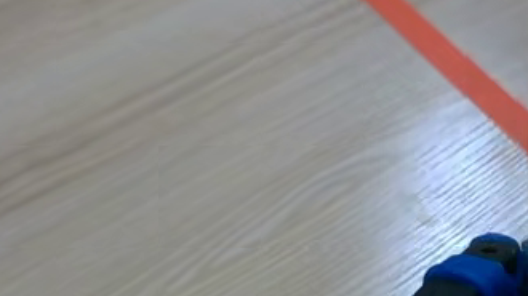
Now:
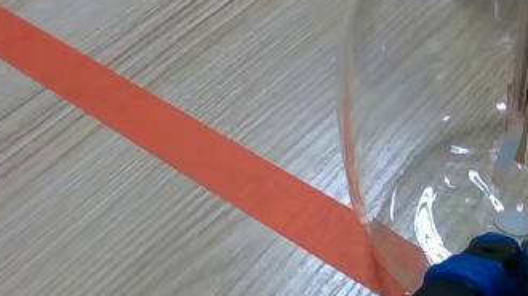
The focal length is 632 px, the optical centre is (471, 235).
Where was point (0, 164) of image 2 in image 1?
[323, 29]
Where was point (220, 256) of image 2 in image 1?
[443, 113]
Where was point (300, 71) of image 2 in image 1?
[509, 17]
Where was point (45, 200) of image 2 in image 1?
[347, 57]
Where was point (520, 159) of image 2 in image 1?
out of view
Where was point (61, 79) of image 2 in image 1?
out of view
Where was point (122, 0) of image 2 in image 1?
out of view
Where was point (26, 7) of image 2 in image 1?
out of view
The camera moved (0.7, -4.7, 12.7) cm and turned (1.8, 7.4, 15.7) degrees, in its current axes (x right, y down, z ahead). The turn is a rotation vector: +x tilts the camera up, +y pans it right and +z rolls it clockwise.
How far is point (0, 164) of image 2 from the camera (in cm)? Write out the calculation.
Same point in image 1: (323, 29)
Lens distortion: too large to triangulate
Estimated depth ≈ 21.1 cm
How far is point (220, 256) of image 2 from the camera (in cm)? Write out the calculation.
Same point in image 1: (443, 113)
Lens distortion: small
With the camera's turn undone = (443, 113) rotated by (-1.8, -7.4, -15.7) degrees = (332, 155)
Disparity in x = 332 − 220 = 112 px
Pixels from centre = 332 − 471 = -139 px
Depth = (focal length × move right − pixels from centre × move ahead) ÷ disparity = (632 × 0.7 − (-139) × 12.7) ÷ 112 = (442.4 − (-1765.3)) ÷ 112 = 2207.7 ÷ 112 = 19.7 cm
